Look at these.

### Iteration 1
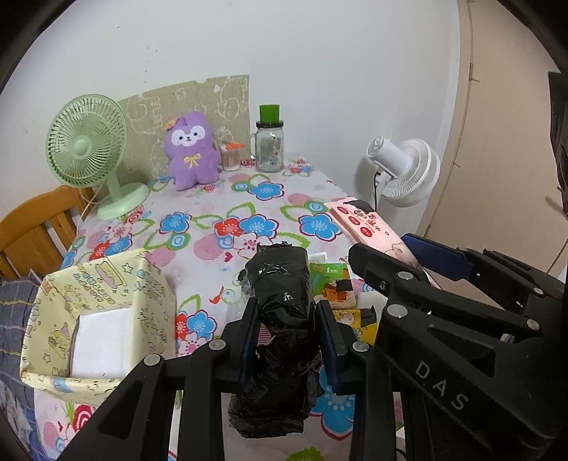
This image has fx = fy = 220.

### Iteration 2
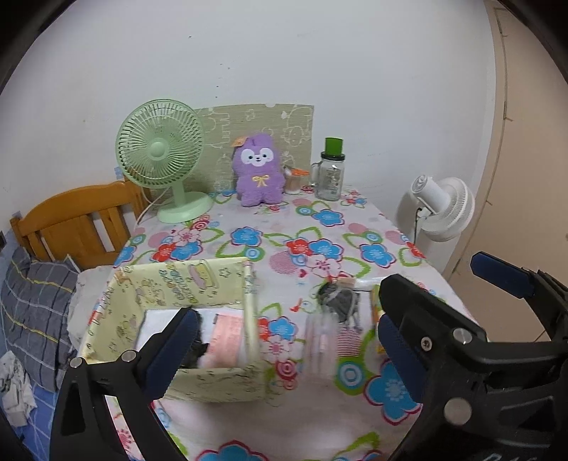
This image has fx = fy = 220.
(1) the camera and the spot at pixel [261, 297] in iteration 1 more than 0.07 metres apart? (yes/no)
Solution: Yes.
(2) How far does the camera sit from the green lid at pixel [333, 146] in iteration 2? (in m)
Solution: 0.557 metres.
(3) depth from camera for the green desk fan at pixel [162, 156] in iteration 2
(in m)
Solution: 0.389 metres.
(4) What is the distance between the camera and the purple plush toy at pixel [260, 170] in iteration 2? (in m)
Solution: 0.573 metres.
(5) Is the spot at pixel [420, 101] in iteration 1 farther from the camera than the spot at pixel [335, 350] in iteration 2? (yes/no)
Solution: Yes.
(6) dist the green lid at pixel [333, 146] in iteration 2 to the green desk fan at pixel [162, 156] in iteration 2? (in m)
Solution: 0.445 metres.
